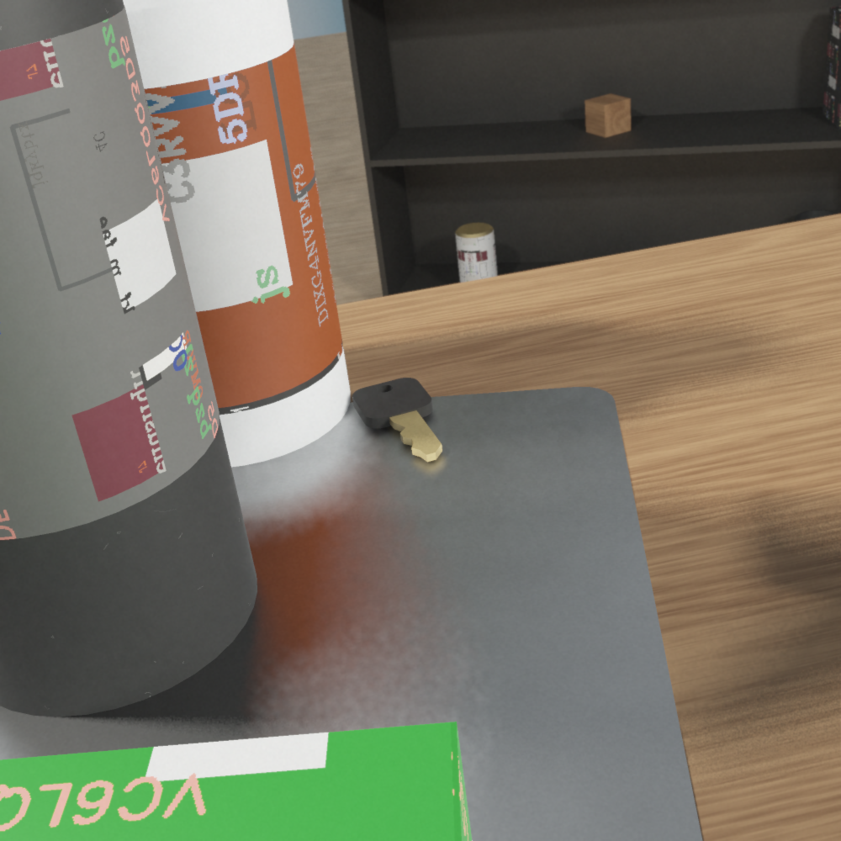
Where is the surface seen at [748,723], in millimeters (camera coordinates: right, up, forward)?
(54, -50, 181)

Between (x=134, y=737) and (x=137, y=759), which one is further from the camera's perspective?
(x=134, y=737)

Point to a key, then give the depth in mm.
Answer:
(400, 413), 280 mm

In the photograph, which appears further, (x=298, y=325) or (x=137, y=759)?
(x=298, y=325)

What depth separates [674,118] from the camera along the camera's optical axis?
183.9 centimetres

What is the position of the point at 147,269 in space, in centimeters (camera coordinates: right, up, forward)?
(-4.4, 2.5, 17.8)

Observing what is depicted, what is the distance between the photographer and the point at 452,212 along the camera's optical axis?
204.1 centimetres

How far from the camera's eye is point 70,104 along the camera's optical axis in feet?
0.52

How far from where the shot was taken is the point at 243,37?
0.23 meters

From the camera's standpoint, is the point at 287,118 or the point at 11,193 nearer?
the point at 11,193

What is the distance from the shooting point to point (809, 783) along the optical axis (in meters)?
0.17

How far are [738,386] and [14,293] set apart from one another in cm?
18.4

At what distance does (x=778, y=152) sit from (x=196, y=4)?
179.5 centimetres

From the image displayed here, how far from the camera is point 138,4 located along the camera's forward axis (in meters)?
0.22

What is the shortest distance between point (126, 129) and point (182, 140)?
6.4 centimetres

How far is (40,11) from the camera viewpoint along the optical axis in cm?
15.2

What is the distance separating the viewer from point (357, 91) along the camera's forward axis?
1764 mm

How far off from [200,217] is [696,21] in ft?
5.66
